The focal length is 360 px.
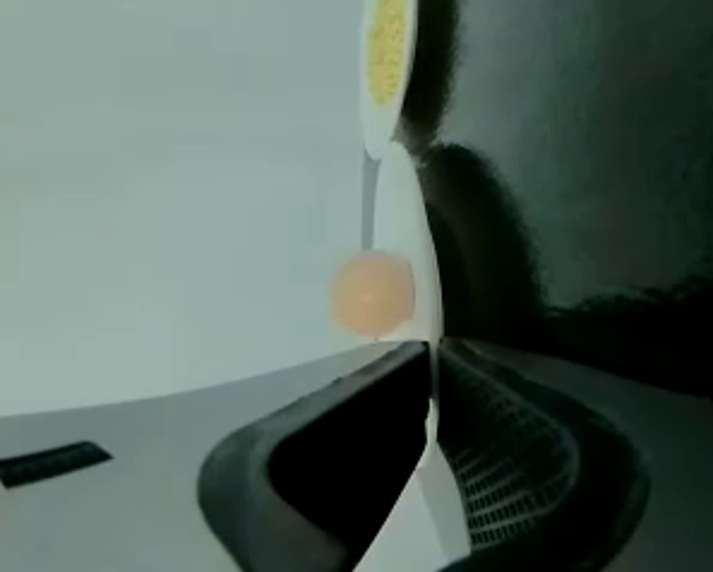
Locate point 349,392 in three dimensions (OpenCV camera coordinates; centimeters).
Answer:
(-0.2, 2.6, 9.2)

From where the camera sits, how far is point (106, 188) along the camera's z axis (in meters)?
0.663

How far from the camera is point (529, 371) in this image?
3.32 inches

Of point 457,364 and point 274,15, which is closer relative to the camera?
point 457,364

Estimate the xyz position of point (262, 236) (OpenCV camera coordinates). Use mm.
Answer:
(-173, -85, 676)

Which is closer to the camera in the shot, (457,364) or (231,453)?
(231,453)

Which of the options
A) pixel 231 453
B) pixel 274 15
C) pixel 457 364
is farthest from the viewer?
pixel 274 15

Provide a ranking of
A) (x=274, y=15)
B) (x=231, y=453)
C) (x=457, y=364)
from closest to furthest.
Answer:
1. (x=231, y=453)
2. (x=457, y=364)
3. (x=274, y=15)

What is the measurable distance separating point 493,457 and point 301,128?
644 millimetres

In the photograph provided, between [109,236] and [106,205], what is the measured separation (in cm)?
6.0

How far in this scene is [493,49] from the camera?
9.9 cm

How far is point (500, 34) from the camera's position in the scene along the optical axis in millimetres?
93

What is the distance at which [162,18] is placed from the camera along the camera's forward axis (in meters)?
0.508

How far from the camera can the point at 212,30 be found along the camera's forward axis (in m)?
0.540

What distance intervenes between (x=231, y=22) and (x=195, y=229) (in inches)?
15.10

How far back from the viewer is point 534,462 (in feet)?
0.236

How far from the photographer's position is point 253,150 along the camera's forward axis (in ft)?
2.101

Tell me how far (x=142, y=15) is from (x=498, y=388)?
2.493 feet

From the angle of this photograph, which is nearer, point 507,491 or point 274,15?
point 507,491

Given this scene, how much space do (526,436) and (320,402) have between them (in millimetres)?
45

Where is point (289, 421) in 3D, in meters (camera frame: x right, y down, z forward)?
(-0.014, 0.028, 0.080)

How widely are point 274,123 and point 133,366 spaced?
1.601 feet

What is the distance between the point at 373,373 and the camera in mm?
102
